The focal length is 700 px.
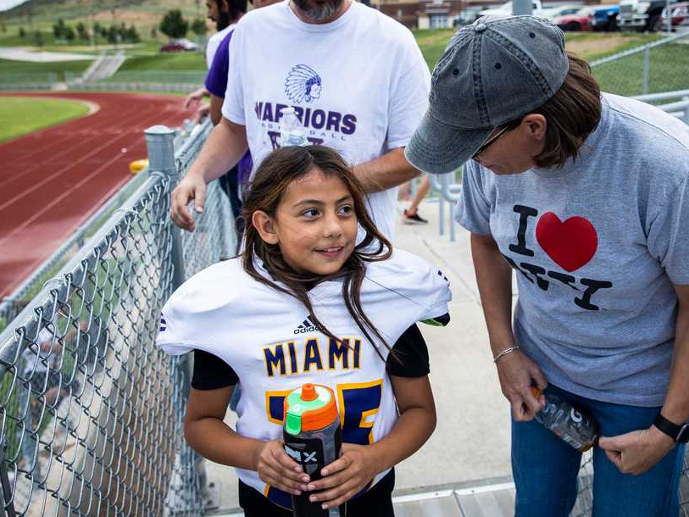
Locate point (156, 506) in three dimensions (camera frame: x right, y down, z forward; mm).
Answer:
(-651, 861, 2503)

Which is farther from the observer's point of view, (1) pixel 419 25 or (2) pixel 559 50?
(1) pixel 419 25

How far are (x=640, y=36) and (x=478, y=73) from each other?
22215 mm

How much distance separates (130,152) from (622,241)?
28.7 metres

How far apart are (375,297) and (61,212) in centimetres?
2118

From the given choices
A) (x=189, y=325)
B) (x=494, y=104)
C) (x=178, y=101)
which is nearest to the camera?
(x=494, y=104)

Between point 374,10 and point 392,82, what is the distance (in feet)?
0.94

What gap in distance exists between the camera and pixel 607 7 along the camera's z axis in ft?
86.4

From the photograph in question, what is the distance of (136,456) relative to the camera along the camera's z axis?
2385 millimetres

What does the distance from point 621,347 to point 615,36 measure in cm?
2213

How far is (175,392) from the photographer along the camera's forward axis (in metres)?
2.86

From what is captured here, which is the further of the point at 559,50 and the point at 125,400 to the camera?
the point at 125,400

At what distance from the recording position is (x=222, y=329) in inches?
66.7

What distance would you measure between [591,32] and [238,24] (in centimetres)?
2514

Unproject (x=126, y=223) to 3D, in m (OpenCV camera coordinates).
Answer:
(-0.65, -0.11, 2.11)

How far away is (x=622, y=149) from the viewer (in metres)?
1.49

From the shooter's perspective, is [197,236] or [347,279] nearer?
[347,279]

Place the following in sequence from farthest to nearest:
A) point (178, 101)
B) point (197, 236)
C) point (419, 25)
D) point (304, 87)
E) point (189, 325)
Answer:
point (419, 25) → point (178, 101) → point (197, 236) → point (304, 87) → point (189, 325)

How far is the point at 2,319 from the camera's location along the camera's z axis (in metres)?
5.62

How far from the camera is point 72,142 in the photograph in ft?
102

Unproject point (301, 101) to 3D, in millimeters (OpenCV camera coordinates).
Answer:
(-151, -553, 2441)

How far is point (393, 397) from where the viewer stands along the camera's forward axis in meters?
1.83

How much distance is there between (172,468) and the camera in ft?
9.12
